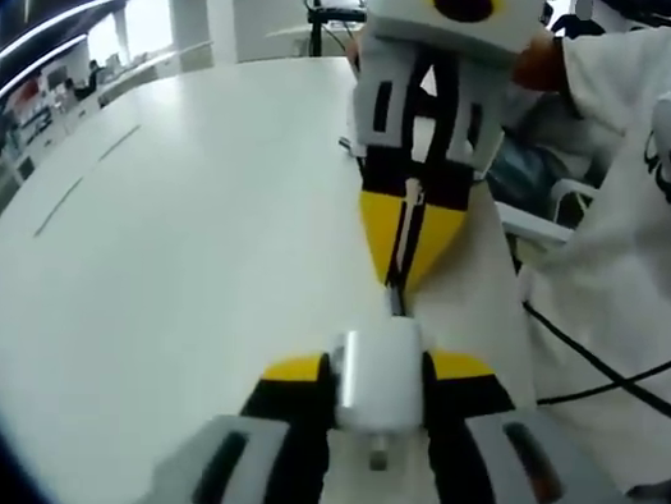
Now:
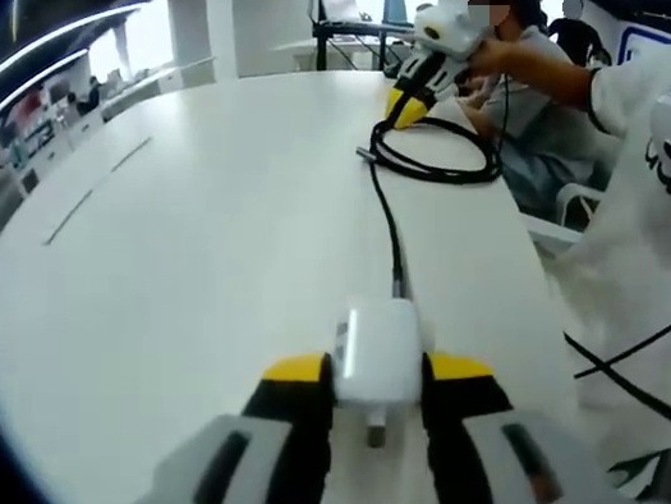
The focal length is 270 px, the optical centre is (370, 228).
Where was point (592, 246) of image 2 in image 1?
[585, 248]
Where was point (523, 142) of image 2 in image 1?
[520, 135]
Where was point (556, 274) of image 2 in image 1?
[547, 273]
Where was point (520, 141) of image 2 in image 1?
[518, 133]
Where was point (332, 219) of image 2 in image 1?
[312, 213]
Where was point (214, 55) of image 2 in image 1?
[212, 39]
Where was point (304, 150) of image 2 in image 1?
[290, 140]
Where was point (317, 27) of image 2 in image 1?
[312, 13]
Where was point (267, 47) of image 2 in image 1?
[267, 32]
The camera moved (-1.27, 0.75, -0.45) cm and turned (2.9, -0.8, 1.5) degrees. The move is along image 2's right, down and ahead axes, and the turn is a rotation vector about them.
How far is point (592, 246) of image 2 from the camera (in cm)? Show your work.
Same point in image 1: (585, 248)
Lens distortion: too large to triangulate
Depth ≈ 27.4 cm
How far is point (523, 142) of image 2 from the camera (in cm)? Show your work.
Same point in image 1: (520, 135)
Lens distortion: too large to triangulate
Depth ≈ 67.2 cm
